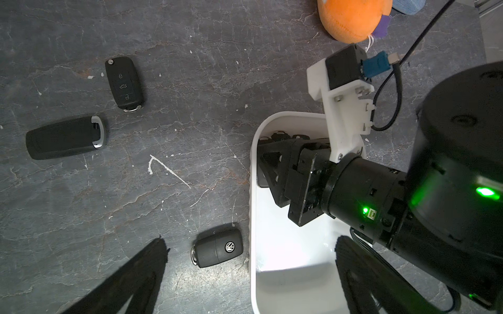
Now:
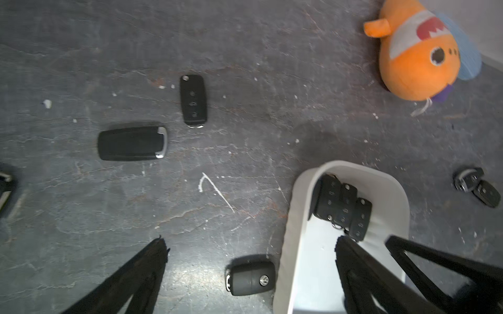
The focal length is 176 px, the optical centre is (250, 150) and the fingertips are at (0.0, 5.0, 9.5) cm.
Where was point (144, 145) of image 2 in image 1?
[77, 137]
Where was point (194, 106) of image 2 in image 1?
[125, 88]
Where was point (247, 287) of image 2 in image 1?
[213, 257]
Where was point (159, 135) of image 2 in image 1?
[93, 124]
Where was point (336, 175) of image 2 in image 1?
[284, 131]
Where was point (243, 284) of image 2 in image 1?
[209, 255]
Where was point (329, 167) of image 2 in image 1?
[269, 121]
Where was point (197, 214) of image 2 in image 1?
[151, 197]
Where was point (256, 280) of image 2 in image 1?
[222, 248]
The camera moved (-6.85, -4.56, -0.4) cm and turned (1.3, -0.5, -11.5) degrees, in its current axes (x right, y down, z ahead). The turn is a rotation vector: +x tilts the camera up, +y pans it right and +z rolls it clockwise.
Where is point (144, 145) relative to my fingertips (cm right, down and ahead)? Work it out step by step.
In image 1: (77, 137)
Lens distortion: small
With the camera's turn undone = (77, 137) rotated by (-1.3, 0.5, 11.5) degrees = (86, 107)
Parallax in x = 86 - 144 = -58 px
Pixels from centre = 86 - 250 = -164 px
Depth = (focal length × move right - pixels from centre × move ahead) / parallax = (176 × (-6.85) - (-164) × (-0.4)) / (-58) = (-1205.6 - 65.6) / (-58) = -1271.2 / (-58) = 21.9 cm
Right of the camera = (x - centre x) × depth / focal length = (144 - 250) × 21.9 / 176 = -13.2 cm
Down from the camera = (y - centre y) × depth / focal length = (145 - 150) × 21.9 / 176 = -0.6 cm
Offset = (right, down, depth) - fingertips = (-13.2, -0.6, 21.9) - (0.0, 5.0, 9.5) = (-13.2, -5.6, 12.4) cm
If I closed now, would that point be between the fingertips? no
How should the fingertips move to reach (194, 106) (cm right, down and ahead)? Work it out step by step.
In image 1: (125, 88)
Lens distortion: small
With the camera's turn undone = (125, 88) rotated by (-1.3, 0.5, 11.5) degrees = (143, 70)
Parallax in x = 143 - 194 = -51 px
Pixels from centre = 143 - 250 = -107 px
Depth = (focal length × move right - pixels from centre × move ahead) / parallax = (176 × (-6.85) - (-107) × (-0.4)) / (-51) = (-1205.6 - 42.8) / (-51) = -1248.4 / (-51) = 24.5 cm
Right of the camera ≈ -7.8 cm
Down from the camera ≈ -5.7 cm
Offset = (right, down, depth) - fingertips = (-7.8, -5.7, 24.5) - (0.0, 5.0, 9.5) = (-7.8, -10.7, 15.0) cm
If I closed now, would that point be between the fingertips? no
